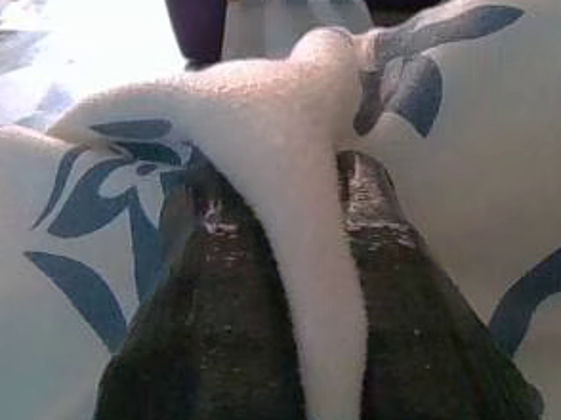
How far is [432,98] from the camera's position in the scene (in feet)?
0.36

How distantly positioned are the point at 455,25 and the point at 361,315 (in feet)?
0.22

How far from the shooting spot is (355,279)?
6.8cm

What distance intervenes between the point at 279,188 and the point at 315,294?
0.01m

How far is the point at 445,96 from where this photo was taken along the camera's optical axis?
4.36 inches

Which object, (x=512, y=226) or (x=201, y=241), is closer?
(x=201, y=241)

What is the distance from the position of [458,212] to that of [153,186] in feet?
0.14

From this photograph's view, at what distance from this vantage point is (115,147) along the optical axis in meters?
0.12

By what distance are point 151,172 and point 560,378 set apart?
0.06 m

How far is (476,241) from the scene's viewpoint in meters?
0.10

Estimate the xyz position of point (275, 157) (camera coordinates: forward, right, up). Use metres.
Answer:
(0.078, -0.001, 0.005)

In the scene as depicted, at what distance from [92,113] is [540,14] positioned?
0.236 ft

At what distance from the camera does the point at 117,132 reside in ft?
0.40

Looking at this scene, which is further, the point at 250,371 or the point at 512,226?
the point at 512,226

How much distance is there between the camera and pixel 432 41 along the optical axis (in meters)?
0.12

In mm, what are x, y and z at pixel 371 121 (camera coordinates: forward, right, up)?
(110, 13, 13)

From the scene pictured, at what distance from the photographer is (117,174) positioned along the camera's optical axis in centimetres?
12.1

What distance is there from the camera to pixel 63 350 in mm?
103

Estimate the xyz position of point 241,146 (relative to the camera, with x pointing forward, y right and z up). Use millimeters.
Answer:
(81, -4, 7)

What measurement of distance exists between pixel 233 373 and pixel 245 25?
1.32 meters
